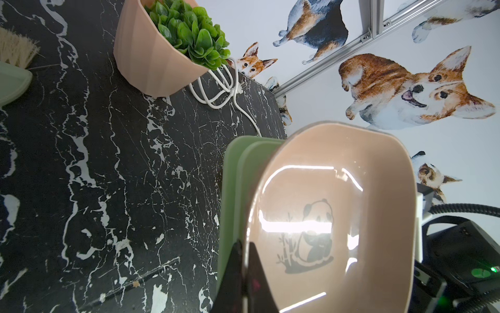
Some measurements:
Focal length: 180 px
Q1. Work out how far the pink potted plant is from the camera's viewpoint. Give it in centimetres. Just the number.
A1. 21.6

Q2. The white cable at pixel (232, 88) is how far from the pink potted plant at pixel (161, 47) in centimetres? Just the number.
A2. 31.8

